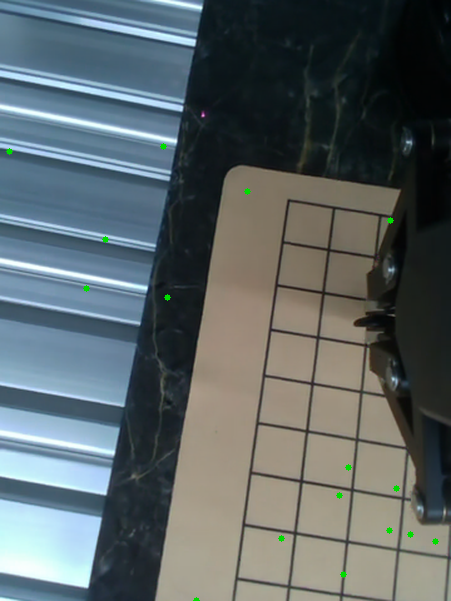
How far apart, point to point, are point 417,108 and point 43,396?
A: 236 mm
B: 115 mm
A
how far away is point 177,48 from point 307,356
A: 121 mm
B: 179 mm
B
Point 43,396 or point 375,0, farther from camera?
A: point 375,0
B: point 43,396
A
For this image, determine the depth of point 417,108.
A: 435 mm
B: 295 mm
B
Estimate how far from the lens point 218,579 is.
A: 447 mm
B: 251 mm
B
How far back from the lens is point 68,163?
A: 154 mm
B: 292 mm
B
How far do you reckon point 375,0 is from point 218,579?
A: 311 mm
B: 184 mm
A
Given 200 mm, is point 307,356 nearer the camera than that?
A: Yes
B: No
B
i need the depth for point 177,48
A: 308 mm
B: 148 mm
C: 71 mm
A
